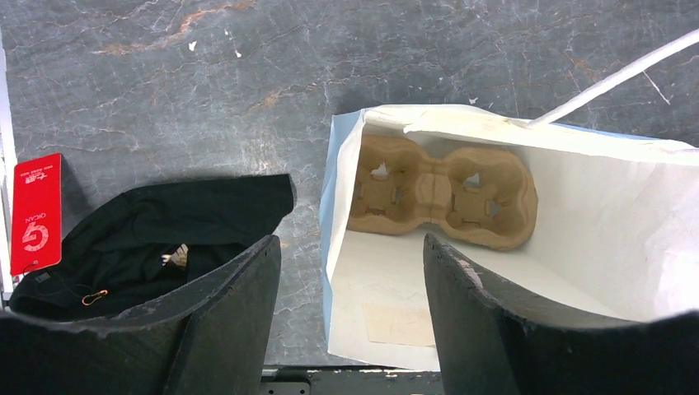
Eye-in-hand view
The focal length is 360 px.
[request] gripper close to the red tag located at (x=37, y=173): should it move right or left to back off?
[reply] Right.
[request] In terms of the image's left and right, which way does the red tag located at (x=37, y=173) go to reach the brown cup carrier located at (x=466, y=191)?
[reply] Right.
